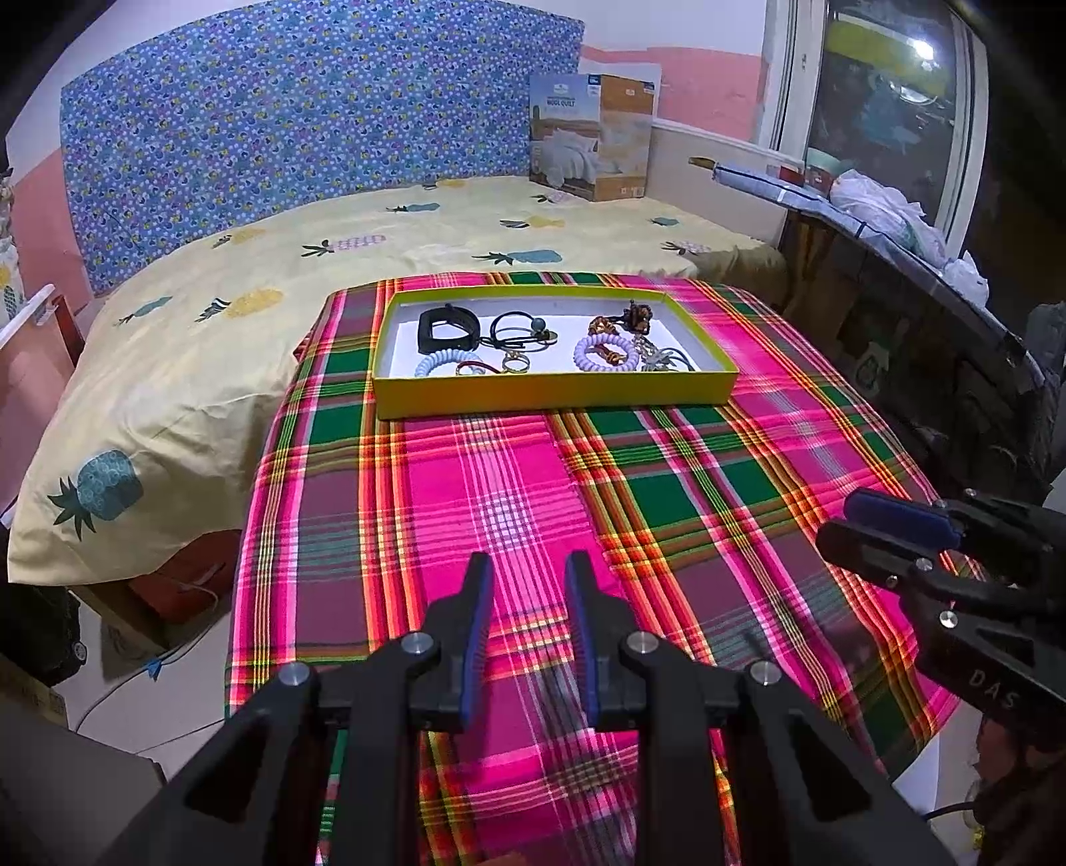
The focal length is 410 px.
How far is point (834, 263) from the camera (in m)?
0.917
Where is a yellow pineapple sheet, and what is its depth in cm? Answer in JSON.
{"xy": [224, 320], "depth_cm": 51.4}
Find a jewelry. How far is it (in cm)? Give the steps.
Pixel: (450, 356)
Opposite edges: (416, 368), (472, 351)
Size in pixels = √((472 - 416)² + (368 - 351)²) = 59 px
Real size ≈ 4.7 cm
Distance from the camera = focal length · real size / size in pixels = 410 · 4.7 / 59 = 32.7 cm
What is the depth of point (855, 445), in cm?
30.1
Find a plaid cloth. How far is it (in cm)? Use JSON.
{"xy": [697, 509], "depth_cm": 23.9}
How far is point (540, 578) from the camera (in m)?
0.200
